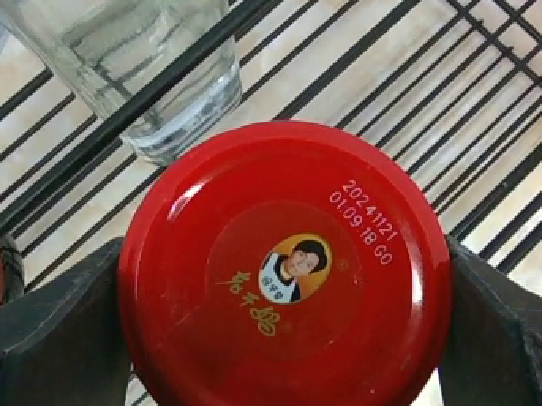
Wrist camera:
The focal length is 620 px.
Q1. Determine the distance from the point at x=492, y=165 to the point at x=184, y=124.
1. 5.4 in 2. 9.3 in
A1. 2

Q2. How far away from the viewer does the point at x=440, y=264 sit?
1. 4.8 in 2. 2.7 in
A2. 1

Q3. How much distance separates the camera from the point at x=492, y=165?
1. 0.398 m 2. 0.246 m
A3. 1

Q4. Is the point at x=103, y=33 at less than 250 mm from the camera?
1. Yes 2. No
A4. 1

